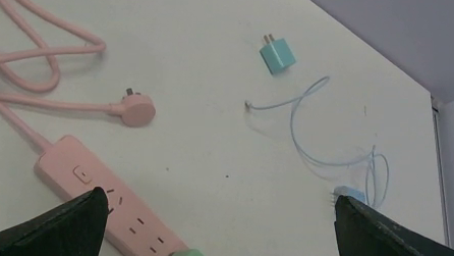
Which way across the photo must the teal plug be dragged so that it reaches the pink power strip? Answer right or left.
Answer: Left.
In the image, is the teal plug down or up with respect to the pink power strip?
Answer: Up.
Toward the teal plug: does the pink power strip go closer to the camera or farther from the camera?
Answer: Farther.
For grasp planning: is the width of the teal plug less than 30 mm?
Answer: No.
